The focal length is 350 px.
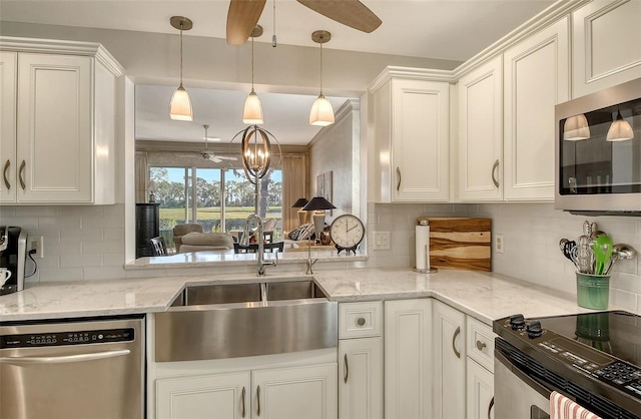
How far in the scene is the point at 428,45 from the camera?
2.27 metres

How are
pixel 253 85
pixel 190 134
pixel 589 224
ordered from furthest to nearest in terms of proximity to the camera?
1. pixel 190 134
2. pixel 253 85
3. pixel 589 224

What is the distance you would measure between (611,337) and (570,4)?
1.23 m

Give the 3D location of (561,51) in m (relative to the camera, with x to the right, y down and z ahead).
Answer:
(0.97, -0.63, 1.39)

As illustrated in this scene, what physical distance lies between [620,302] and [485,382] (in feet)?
2.22

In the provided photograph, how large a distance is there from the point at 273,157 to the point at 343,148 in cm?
296

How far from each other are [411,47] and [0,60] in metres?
2.26

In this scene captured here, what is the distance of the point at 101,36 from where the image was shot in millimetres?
2057

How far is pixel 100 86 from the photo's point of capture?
1.85 m

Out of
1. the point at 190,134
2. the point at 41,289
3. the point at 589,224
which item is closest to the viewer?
the point at 589,224

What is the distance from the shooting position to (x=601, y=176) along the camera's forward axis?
47.0 inches

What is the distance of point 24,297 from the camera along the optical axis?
166 centimetres

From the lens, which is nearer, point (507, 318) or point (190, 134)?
point (507, 318)

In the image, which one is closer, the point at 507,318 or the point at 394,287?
the point at 507,318

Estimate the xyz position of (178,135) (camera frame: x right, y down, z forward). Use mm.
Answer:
(-2751, -1429, 6727)

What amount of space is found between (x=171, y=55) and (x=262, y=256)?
135 centimetres

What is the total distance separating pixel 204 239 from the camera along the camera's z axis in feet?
13.2

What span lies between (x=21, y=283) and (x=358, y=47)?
7.76ft

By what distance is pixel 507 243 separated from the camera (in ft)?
6.96

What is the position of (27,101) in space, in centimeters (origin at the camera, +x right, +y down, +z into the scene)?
(-143, -53, 170)

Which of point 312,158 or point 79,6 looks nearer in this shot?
point 79,6

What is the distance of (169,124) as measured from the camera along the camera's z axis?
18.7ft

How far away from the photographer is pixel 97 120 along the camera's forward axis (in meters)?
1.82
